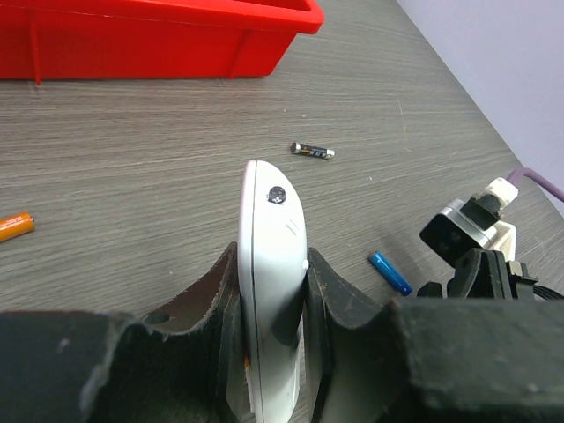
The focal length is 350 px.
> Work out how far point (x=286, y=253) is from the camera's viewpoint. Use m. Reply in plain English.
That's 0.092 m.
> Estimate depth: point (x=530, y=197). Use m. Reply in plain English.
Depth: 0.507 m.
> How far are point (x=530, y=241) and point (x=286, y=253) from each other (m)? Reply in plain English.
0.469 m or so.
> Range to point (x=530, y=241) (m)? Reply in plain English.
Close to 0.438 m.
